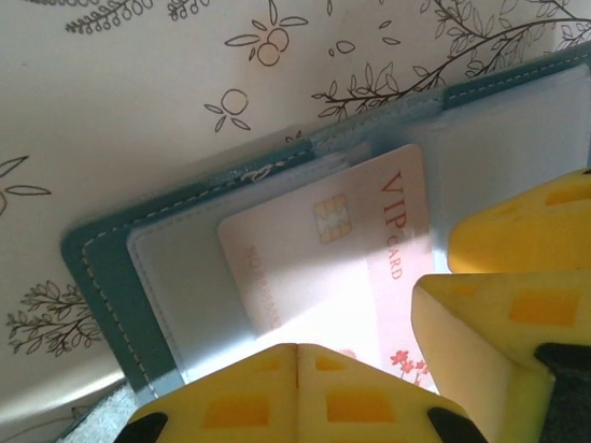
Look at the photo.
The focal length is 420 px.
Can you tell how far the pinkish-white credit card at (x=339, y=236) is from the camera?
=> 10.4 cm.
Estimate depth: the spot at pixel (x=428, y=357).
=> 9.0 cm.
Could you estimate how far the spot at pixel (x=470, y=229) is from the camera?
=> 10.8 cm.
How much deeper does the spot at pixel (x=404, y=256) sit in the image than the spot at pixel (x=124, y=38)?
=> 3.8 cm.
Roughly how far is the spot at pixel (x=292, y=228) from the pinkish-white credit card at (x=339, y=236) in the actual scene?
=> 1.3 cm.
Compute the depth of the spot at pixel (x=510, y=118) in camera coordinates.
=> 11.9 cm.
